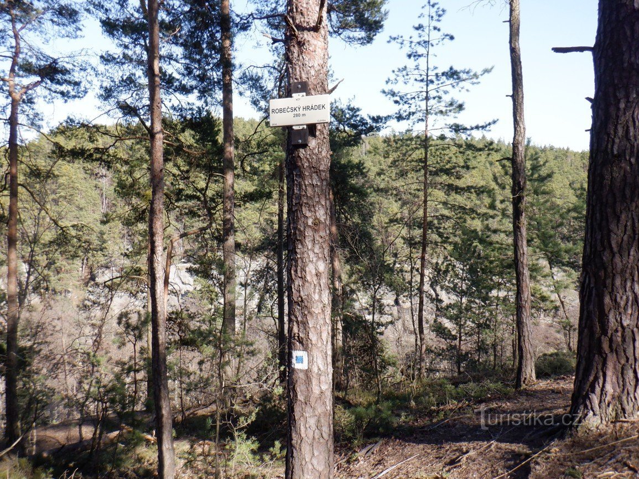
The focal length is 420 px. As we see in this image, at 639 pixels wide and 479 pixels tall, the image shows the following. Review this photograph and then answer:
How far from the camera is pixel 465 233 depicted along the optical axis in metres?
13.5

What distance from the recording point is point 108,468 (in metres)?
7.38

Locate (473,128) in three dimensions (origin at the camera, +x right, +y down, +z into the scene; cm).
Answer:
(439, -315, 1198)

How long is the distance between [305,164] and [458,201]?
1221 centimetres

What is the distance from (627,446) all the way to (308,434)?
2182mm

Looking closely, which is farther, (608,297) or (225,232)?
(225,232)

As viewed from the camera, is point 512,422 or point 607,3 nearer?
point 607,3

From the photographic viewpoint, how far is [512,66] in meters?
7.48

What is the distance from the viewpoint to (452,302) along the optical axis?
19062 mm

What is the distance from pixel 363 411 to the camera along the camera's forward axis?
6.28 m

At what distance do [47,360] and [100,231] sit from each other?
10.2m

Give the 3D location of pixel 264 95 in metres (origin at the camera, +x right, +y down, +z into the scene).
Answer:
(-1.31, -3.40, 9.95)

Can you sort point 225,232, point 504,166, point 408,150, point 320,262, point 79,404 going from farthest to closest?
point 504,166 → point 408,150 → point 225,232 → point 79,404 → point 320,262

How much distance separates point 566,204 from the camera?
19984 millimetres

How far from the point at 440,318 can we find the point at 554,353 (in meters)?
10.4

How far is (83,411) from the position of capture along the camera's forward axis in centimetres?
961

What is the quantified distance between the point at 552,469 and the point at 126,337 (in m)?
11.0

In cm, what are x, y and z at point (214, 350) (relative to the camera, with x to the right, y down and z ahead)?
(-167, 178, 672)

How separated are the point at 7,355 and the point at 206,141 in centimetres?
626

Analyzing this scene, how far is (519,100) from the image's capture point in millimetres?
7418

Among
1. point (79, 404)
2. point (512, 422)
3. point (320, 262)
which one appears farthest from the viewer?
point (79, 404)

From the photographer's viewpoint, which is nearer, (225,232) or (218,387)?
(218,387)

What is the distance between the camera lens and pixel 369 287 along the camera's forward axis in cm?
996
